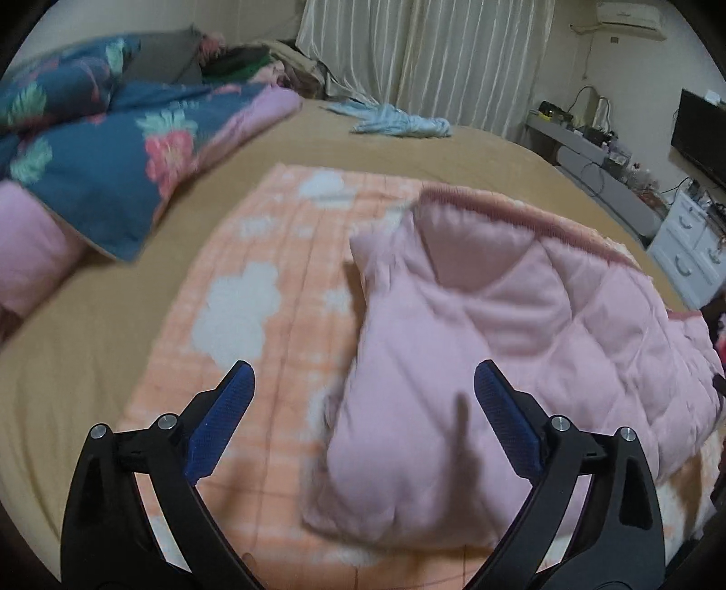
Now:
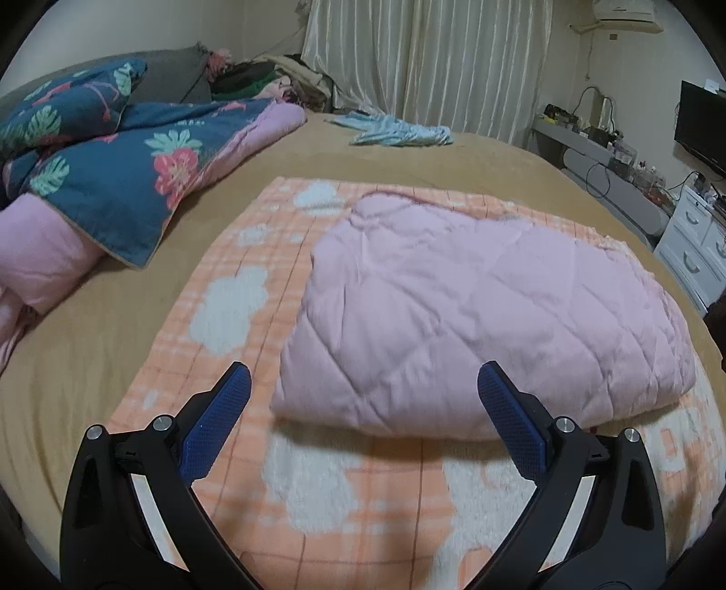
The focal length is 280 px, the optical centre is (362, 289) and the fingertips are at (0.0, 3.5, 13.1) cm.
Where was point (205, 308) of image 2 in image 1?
[209, 312]
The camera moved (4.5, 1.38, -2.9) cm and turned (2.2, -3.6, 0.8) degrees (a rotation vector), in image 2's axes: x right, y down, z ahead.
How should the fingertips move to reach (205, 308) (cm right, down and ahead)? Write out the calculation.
Same point in image 1: (209, 312)
Lens distortion: too large to triangulate
Depth by eye ≈ 30.1 cm
Right of the camera ≈ -19.0 cm
Down from the camera ≈ 2.3 cm
Offset = (right, down, depth) - fingertips = (-19.0, 2.3, 30.1) - (0.0, 3.5, 13.1) = (-19.0, -1.2, 17.0) cm
Between the fingers? no
